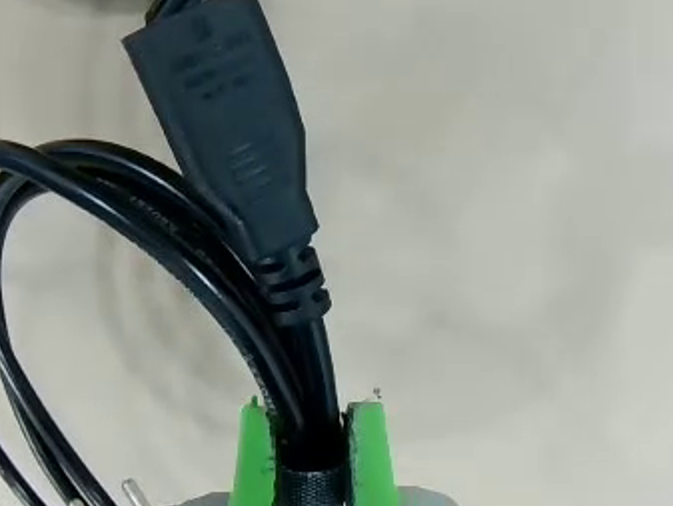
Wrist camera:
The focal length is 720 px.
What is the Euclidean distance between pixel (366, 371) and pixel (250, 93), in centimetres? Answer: The distance is about 17.2 cm.
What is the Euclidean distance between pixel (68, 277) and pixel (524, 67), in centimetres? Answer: The distance is about 18.3 cm.
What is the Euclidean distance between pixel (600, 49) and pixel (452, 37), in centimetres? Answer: The distance is about 4.9 cm.
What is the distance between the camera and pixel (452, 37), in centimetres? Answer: Pixel (452, 37) sits about 22.4 cm away.
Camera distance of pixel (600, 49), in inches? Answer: It's about 8.7 in away.
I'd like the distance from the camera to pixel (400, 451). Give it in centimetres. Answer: Estimated at 28.2 cm.
